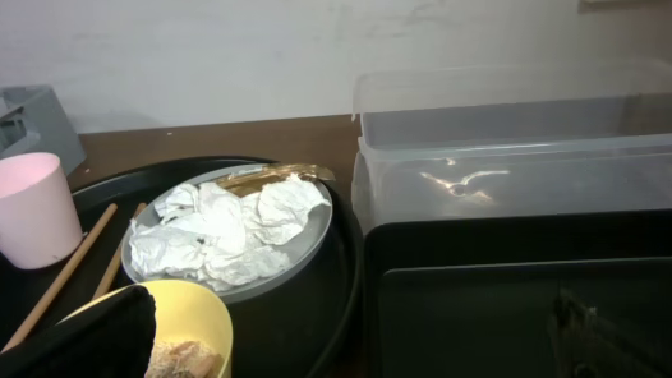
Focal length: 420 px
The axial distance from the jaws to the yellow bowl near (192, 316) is 5.3 inches.
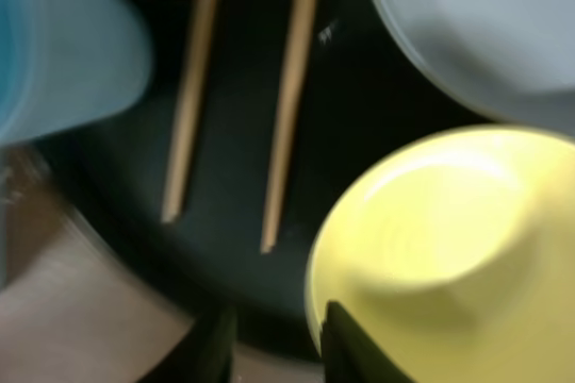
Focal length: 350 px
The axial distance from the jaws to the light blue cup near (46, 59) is 0.9 inches.
